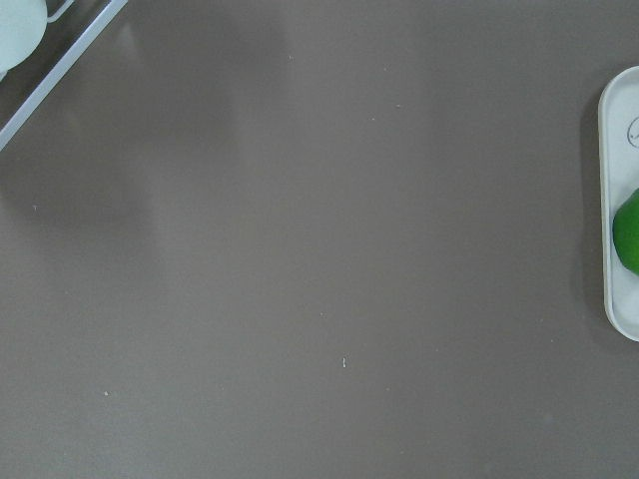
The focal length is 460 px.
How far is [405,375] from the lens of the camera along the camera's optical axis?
37.5 centimetres

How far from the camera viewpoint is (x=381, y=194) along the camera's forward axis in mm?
363

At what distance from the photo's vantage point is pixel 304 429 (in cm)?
37.2

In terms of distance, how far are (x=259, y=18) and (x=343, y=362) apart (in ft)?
0.896

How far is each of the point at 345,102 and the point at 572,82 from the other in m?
0.182

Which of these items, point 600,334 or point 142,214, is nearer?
point 142,214

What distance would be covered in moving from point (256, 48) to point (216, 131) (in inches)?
2.72

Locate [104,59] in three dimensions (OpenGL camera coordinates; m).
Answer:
(-0.160, 0.135, -0.343)

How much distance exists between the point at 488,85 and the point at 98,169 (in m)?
0.306

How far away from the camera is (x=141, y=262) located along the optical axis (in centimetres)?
35.5

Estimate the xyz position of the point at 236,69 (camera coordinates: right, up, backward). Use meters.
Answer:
(-0.063, 0.130, -0.350)

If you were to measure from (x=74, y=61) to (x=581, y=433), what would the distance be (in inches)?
19.67

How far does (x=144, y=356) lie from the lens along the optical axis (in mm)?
360

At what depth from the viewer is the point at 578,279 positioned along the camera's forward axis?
0.379 metres

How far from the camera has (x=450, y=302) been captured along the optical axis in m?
0.373

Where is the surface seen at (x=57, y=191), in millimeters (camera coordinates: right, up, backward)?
(-196, 38, -347)

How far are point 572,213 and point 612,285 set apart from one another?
0.221 feet

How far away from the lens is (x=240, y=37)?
34.8 centimetres

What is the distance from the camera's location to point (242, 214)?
35.7 centimetres

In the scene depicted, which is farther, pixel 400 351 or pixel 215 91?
pixel 400 351
